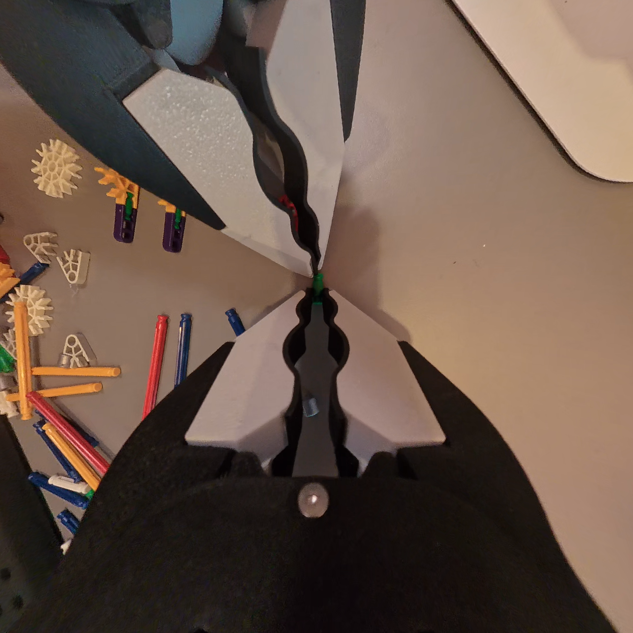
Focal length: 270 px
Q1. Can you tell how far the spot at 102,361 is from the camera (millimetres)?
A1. ~191 millimeters

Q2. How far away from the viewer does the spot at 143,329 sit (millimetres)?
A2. ~183 millimeters

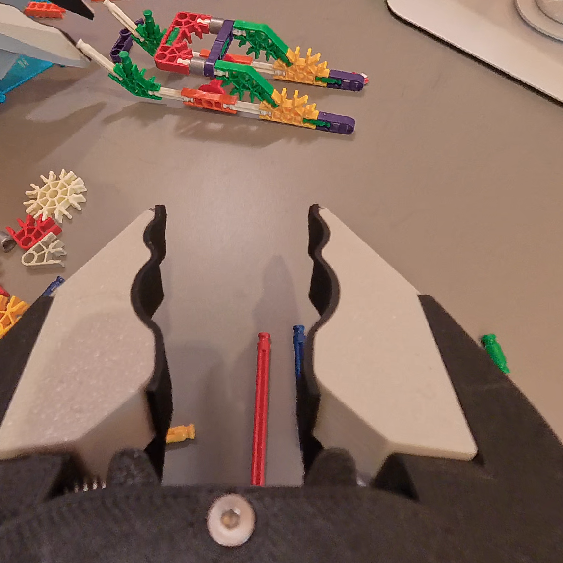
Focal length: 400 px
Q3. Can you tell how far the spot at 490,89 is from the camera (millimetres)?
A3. ~264 millimeters

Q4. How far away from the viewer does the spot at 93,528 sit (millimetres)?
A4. ~49 millimeters

